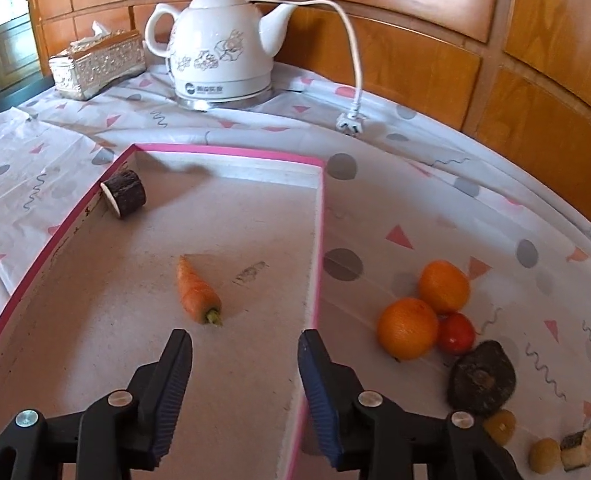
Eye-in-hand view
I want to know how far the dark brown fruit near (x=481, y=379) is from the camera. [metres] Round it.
approximately 0.16 metres
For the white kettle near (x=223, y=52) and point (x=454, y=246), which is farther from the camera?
the white kettle near (x=223, y=52)
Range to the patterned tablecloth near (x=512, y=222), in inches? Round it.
approximately 11 inches
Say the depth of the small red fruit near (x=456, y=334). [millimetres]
approximately 188 millimetres
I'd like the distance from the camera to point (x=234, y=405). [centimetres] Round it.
approximately 15 centimetres
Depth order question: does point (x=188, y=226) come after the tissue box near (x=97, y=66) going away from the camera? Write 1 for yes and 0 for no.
0
